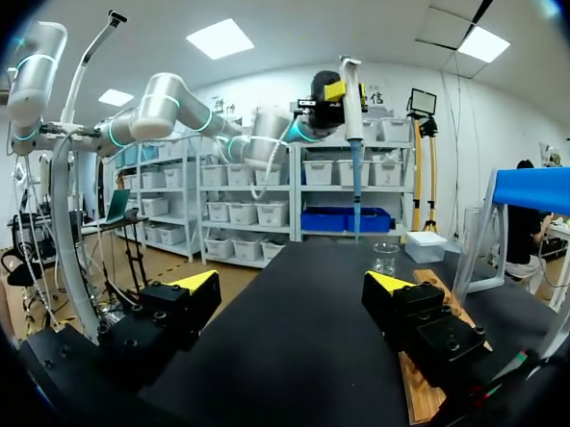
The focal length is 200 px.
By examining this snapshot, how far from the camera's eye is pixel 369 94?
6.708ft

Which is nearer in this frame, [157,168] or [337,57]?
[337,57]

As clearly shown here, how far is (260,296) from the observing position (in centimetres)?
39.6

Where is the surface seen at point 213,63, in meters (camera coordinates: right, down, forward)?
(-1.011, -2.019, 2.093)

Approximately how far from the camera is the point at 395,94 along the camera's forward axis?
194.4 centimetres

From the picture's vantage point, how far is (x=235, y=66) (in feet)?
7.361

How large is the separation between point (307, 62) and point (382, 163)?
176.7 cm

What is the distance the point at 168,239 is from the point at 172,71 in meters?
2.493

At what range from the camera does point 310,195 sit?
244.7 centimetres

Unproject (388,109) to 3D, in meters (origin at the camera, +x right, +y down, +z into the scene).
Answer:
(1.257, -1.262, 2.004)

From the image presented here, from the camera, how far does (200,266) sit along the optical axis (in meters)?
2.296

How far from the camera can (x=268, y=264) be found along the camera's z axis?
1.856 ft

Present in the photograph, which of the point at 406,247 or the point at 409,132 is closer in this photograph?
the point at 406,247

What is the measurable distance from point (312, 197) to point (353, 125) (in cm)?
221.2

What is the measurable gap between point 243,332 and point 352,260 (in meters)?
0.408

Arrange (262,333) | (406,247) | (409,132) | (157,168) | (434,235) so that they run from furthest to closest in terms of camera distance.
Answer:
(157,168)
(409,132)
(406,247)
(434,235)
(262,333)

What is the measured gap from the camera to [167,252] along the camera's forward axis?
2.713 meters

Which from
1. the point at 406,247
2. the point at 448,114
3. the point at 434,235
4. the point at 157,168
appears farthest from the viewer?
the point at 157,168

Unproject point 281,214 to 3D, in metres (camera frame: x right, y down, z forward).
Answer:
(-0.034, 0.014, 2.012)

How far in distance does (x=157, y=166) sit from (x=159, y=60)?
1864 millimetres

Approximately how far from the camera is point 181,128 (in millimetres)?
2708

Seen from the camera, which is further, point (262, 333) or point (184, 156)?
point (184, 156)

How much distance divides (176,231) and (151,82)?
106.65 inches
